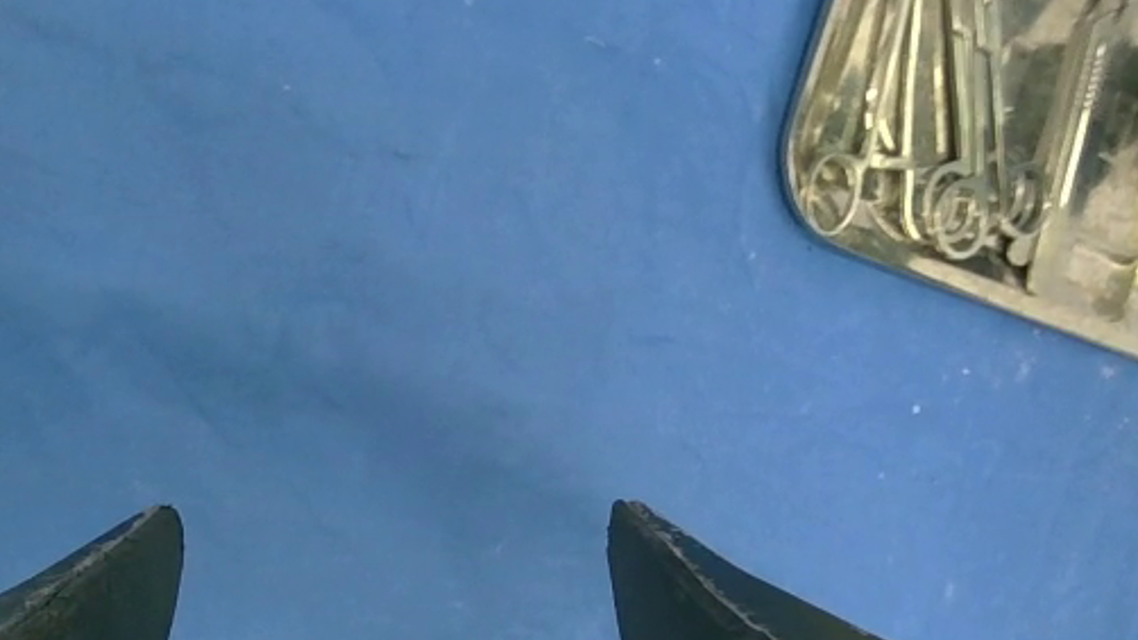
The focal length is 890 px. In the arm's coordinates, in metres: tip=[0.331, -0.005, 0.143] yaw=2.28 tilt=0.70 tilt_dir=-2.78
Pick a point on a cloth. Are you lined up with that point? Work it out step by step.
Cloth: at (352, 225)
Spot straight below the gripper: (298, 371)
Error right in the picture: about 0.017 m
Error up in the picture: about 0.043 m
Picture right, in the arm's axes = (cos(yaw), sin(yaw)) = (cos(2.28), sin(2.28)) = (-0.651, 0.759)
Picture up, in the arm's axes = (-sin(yaw), cos(yaw)) = (-0.759, -0.651)
Move = error right * picture right + error up * picture up = 0.017 * (-0.651, 0.759) + 0.043 * (-0.759, -0.651) = (-0.044, -0.015) m
Goal = tip + move = (0.331, -0.005) + (-0.044, -0.015) = (0.287, -0.020) m
Distance to move = sqrt((-0.044)^2 + (-0.015)^2) = 0.046 m
Lined up (within 0.02 m)? 0.046 >= 0.02, so no
